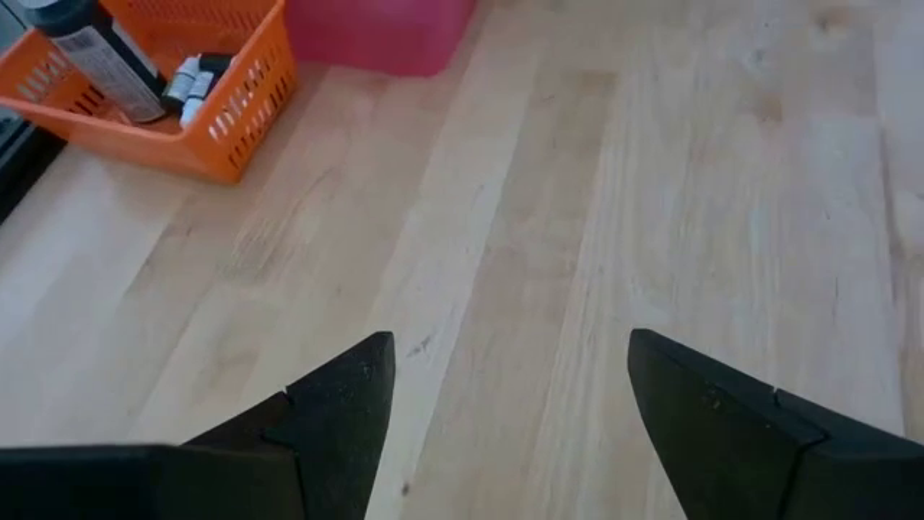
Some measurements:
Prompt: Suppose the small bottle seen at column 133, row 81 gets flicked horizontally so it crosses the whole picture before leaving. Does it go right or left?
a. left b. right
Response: b

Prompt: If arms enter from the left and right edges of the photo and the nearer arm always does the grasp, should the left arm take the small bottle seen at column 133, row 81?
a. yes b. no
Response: a

